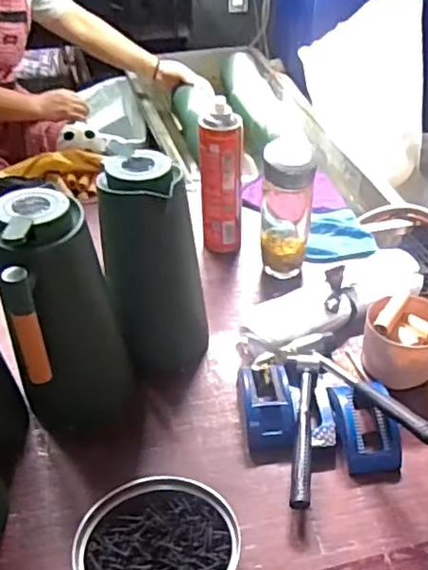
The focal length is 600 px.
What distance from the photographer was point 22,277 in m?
0.598

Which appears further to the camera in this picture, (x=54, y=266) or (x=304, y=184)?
(x=304, y=184)

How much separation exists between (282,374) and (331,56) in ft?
4.903

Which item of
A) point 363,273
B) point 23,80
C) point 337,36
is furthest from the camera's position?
point 23,80

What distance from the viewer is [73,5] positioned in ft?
5.961

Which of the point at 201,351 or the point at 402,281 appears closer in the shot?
the point at 201,351

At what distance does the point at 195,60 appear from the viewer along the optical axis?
2552mm

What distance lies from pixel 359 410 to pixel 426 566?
0.711 feet

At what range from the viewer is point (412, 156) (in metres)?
2.095

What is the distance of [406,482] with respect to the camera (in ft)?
2.104

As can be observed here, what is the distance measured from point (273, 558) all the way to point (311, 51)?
1710 mm

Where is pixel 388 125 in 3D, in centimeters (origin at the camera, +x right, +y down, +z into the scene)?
(57.4, -49.6, 206.0)

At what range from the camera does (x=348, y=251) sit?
1027 millimetres

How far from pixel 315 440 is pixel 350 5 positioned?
1.889m

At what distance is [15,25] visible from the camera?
1623 mm

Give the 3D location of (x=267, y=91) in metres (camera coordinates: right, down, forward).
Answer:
(0.186, -0.602, 2.131)

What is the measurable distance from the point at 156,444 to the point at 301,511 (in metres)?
0.198

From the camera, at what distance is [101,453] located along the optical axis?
70.6 centimetres

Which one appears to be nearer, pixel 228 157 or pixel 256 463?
pixel 256 463

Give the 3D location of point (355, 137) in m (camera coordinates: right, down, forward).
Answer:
(0.464, -0.453, 2.048)

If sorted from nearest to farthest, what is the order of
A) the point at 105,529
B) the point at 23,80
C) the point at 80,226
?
the point at 105,529 → the point at 80,226 → the point at 23,80

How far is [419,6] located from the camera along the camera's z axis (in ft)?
6.583

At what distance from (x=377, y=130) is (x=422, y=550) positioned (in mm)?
1697
